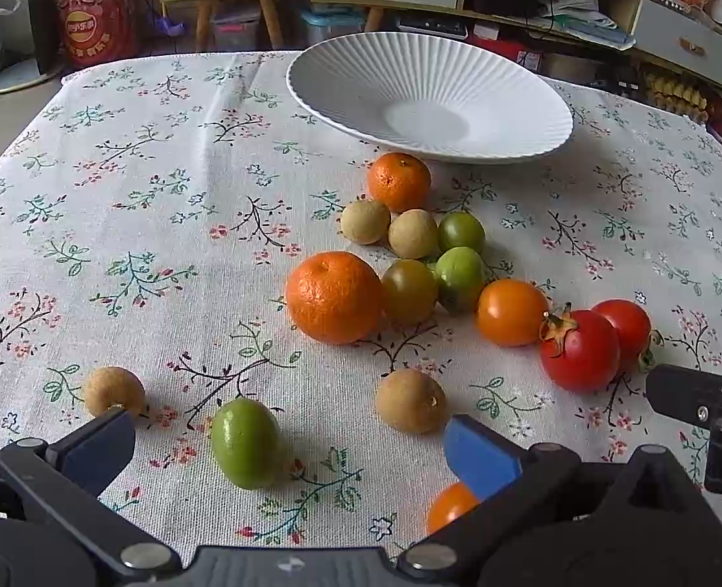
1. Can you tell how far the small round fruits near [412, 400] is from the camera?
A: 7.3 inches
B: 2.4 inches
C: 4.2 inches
A: 7.3 inches
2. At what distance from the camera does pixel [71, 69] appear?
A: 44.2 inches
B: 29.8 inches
A: 44.2 inches
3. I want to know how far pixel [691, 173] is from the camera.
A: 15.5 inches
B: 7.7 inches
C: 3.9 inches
A: 15.5 inches
